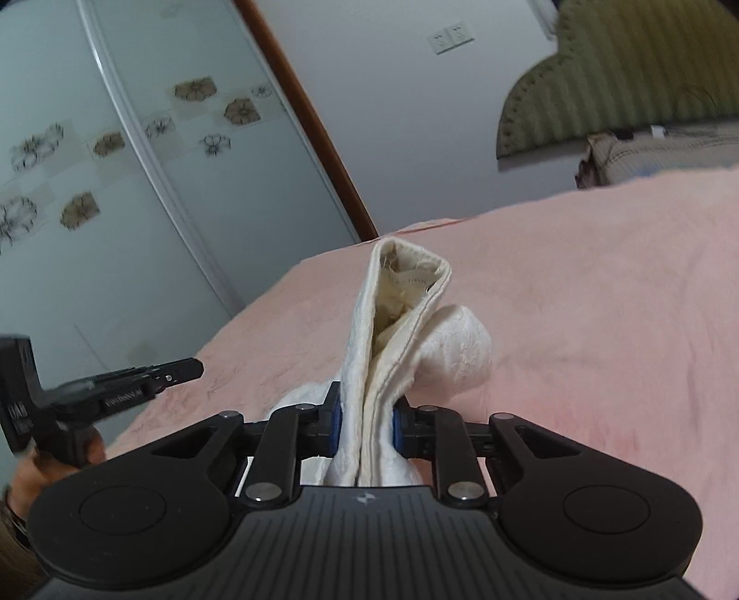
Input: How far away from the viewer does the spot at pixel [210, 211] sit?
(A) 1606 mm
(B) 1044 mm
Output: B
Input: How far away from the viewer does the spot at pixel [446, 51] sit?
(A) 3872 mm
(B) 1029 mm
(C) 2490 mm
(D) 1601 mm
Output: B
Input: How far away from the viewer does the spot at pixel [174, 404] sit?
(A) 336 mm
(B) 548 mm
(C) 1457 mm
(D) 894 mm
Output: B
